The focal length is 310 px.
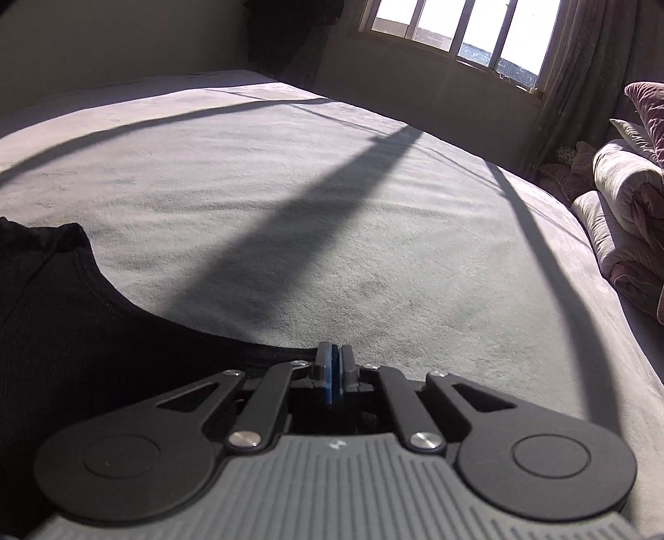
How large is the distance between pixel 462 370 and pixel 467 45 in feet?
7.776

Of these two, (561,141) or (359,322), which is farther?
(561,141)

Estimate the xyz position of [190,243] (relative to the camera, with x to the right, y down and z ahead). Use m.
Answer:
(-0.100, -0.023, 0.195)

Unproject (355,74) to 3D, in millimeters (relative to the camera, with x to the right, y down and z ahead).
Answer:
(137, -1463, 1896)

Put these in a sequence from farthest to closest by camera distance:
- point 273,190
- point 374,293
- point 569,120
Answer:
point 569,120 > point 273,190 > point 374,293

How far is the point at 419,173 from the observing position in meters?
0.487

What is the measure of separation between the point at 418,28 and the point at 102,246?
244.1 centimetres

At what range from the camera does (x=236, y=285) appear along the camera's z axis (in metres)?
0.177

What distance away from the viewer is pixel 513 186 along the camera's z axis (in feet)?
2.360

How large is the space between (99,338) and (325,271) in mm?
147

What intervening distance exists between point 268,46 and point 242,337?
2.118 meters

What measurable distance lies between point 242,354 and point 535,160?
2011mm

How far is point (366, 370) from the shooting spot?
0.105 m

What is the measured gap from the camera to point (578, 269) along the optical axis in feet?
1.270

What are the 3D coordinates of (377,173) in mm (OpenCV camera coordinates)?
(58, -145, 416)

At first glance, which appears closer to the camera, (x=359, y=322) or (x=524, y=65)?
(x=359, y=322)

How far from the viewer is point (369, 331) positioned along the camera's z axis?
7.00 inches

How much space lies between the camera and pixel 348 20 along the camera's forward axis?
66.27 inches

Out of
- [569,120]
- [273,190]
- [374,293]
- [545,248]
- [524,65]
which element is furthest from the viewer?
[524,65]

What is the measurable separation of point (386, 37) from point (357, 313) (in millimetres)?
2297

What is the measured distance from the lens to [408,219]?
0.318m

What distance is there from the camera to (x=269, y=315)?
167mm
